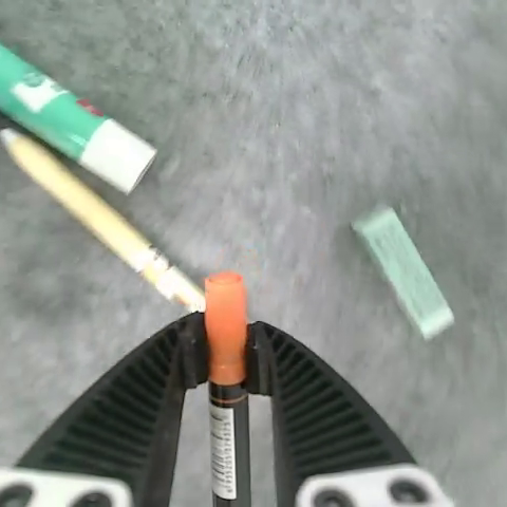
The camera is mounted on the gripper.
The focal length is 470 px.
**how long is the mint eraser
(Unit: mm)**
66

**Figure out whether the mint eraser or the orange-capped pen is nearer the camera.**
orange-capped pen

